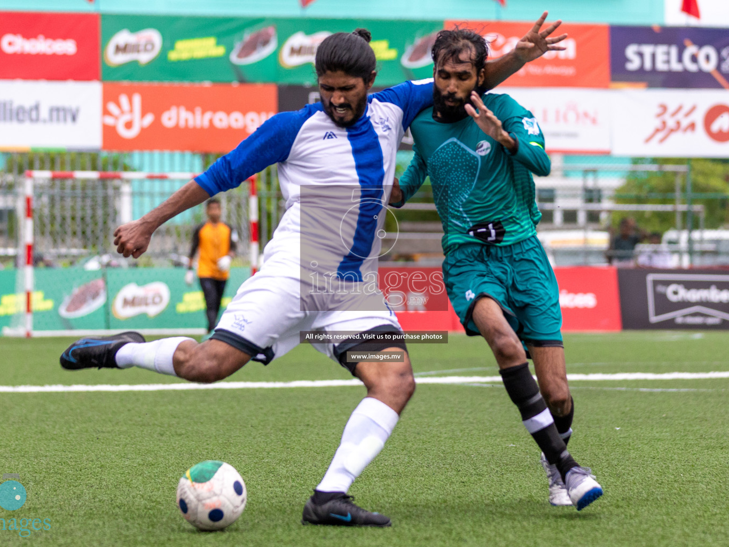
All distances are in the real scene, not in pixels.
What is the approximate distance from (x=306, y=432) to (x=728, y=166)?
44.7m

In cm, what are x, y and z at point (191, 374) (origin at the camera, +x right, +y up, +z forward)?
(-68, -39, 343)

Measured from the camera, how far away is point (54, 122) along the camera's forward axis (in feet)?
49.7

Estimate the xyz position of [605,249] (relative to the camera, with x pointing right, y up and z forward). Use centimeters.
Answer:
(461, 47, 1676)

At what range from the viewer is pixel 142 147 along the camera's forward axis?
15456 mm

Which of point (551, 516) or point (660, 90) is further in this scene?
point (660, 90)

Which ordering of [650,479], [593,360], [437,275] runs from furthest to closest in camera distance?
[593,360] > [437,275] > [650,479]

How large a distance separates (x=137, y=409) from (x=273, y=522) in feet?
10.9

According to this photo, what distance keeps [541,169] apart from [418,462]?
173cm

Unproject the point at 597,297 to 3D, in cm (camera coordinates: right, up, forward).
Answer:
(394, -40, 1481)

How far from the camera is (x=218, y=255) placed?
39.6 ft

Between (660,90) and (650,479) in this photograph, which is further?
(660,90)

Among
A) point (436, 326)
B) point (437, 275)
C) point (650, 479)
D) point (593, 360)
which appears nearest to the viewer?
point (650, 479)

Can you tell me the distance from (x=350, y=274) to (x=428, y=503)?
1.03 meters

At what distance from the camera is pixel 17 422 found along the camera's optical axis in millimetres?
5896

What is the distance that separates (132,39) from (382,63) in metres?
4.47

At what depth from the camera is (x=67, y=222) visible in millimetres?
15126

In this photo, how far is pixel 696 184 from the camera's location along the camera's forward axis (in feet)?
140

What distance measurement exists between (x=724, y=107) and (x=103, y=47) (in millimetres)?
11462

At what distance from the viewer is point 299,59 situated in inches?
626

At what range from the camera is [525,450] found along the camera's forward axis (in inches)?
192

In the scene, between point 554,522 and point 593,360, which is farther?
point 593,360

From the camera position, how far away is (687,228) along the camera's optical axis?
1697 cm
